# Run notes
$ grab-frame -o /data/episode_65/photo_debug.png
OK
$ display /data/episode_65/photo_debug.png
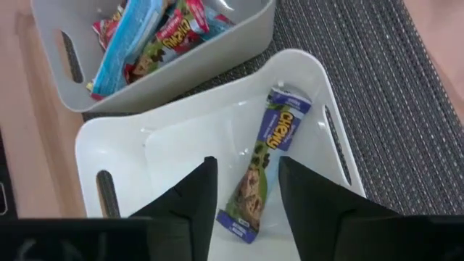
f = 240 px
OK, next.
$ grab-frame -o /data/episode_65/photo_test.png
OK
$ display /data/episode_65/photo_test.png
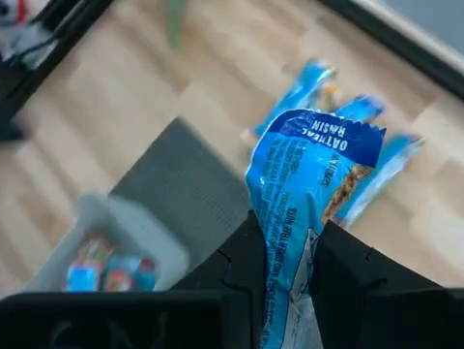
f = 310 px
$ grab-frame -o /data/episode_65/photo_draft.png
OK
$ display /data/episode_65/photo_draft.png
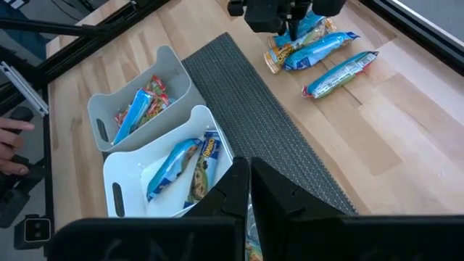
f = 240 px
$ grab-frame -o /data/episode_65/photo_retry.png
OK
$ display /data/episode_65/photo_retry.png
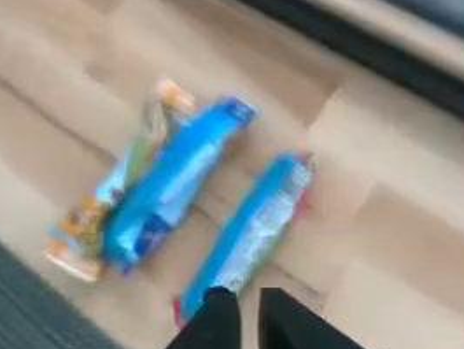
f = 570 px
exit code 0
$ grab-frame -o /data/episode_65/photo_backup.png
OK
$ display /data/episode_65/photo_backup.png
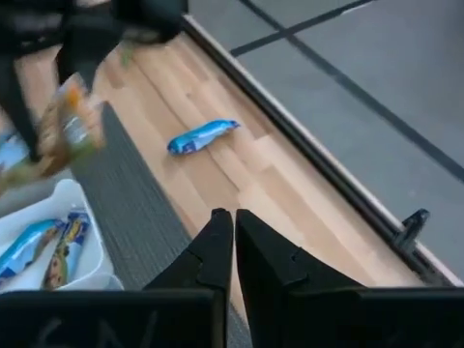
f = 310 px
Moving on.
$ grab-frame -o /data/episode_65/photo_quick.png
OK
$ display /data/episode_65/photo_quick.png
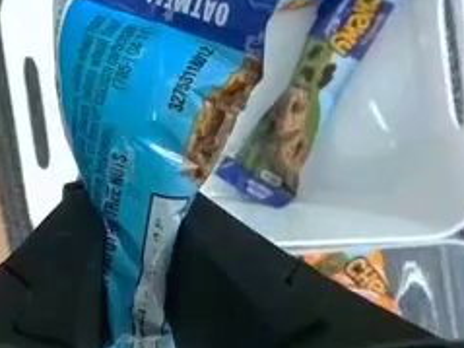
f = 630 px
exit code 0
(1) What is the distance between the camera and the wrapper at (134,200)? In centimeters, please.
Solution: 9.0 cm
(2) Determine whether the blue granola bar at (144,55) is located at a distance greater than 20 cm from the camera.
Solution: No
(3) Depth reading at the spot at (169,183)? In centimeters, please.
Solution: 8.9 cm
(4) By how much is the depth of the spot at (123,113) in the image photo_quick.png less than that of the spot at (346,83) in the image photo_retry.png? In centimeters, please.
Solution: 27.2 cm
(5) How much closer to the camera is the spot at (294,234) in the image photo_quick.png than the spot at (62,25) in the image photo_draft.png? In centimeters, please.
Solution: 26.4 cm
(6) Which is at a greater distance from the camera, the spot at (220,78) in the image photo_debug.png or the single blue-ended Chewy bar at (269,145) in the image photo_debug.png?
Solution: The spot at (220,78) in the image photo_debug.png
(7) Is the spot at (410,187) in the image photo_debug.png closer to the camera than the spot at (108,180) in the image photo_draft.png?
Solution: Yes
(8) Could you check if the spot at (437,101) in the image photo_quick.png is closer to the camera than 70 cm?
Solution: Yes
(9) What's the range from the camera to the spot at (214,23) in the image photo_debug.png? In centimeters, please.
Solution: 21.8 cm
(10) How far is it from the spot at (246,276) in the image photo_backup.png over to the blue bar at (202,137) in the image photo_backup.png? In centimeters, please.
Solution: 44.1 cm
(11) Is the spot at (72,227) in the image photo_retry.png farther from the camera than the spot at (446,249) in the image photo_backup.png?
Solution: No
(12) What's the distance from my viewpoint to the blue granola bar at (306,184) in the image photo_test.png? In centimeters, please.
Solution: 8.0 cm
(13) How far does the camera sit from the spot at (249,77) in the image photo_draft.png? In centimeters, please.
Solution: 44.7 cm
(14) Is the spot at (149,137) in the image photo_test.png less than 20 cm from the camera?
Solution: No
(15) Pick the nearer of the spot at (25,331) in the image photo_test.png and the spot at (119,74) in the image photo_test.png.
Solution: The spot at (25,331) in the image photo_test.png
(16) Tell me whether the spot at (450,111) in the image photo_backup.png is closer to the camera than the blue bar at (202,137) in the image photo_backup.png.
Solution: No
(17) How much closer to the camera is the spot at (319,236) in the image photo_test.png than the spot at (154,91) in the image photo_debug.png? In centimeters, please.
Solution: 11.4 cm
